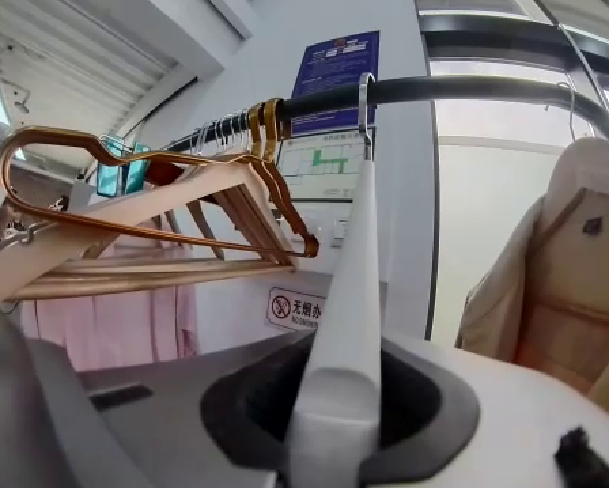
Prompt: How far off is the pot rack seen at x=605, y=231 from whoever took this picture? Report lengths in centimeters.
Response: Can't see any pot rack

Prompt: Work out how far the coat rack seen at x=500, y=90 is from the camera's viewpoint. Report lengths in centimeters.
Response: Approximately 10.1 cm

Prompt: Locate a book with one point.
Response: Can't see any book

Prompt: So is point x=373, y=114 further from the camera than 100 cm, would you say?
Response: No

